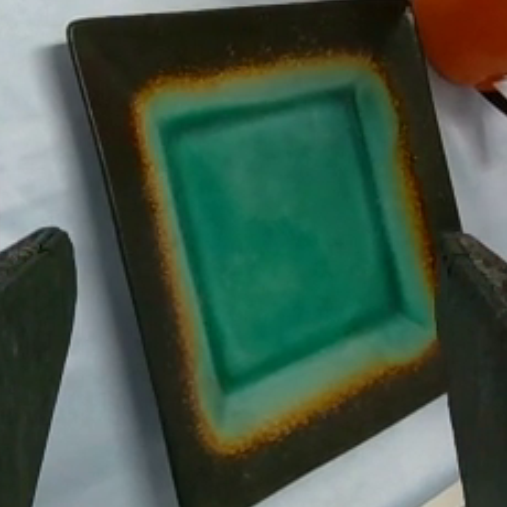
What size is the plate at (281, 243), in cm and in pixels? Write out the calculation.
Actual span ≈ 20.7 cm
Edge pixels: (235, 10), (342, 454)
Span in the image = √((342 - 235)² + (454 - 10)²) = 457 px
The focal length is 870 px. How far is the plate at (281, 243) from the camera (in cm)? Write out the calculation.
Distance from the camera = focal length · actual span / span in the image = 870 · 20.7 / 457 = 39.4 cm
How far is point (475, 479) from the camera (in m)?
0.12
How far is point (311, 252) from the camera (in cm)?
41.7
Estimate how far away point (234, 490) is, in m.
0.35
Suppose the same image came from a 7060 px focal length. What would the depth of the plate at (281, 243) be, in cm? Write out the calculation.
Distance from the camera = focal length · actual span / span in the image = 7060 · 20.7 / 457 = 319.8 cm
